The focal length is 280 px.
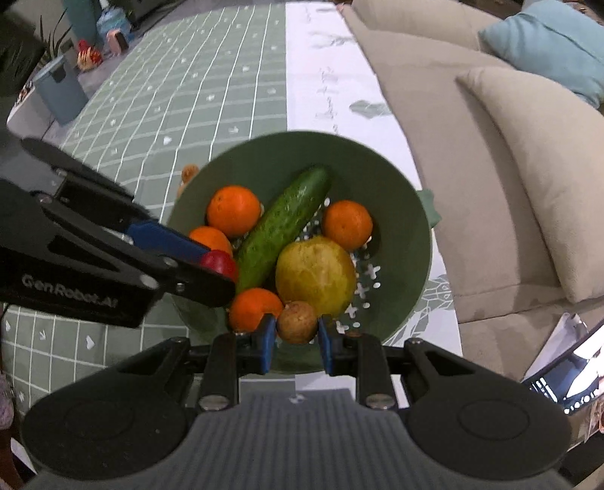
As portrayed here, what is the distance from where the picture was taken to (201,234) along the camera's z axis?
0.676 feet

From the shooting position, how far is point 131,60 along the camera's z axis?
52.0cm

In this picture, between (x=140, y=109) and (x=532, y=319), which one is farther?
(x=140, y=109)

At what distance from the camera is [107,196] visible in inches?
4.87

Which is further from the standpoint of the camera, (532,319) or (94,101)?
(94,101)

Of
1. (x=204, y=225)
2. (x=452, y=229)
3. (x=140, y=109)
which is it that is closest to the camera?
(x=204, y=225)

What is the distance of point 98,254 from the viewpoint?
0.243ft

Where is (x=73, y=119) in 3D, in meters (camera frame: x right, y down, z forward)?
(-1.327, -0.800, 1.125)

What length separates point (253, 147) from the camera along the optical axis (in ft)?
0.768

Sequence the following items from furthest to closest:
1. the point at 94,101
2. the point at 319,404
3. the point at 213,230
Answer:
the point at 94,101 → the point at 213,230 → the point at 319,404

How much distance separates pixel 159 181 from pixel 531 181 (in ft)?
1.558

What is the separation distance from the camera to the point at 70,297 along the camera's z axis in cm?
6.2

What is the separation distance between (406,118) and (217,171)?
0.290 meters

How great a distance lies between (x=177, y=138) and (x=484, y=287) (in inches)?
17.32

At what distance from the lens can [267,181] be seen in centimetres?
26.3

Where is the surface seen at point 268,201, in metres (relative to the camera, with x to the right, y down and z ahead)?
(-0.030, -0.054, 0.280)

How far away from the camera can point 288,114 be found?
0.362 meters

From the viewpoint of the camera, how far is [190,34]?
21.64 inches

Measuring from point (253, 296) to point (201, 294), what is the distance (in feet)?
0.269

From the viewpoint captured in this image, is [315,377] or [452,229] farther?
[452,229]

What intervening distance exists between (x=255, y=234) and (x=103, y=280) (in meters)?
0.163

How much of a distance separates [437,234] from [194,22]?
35.49 inches

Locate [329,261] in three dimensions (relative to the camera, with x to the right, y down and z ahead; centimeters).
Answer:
(2.2, 0.5, 20.3)
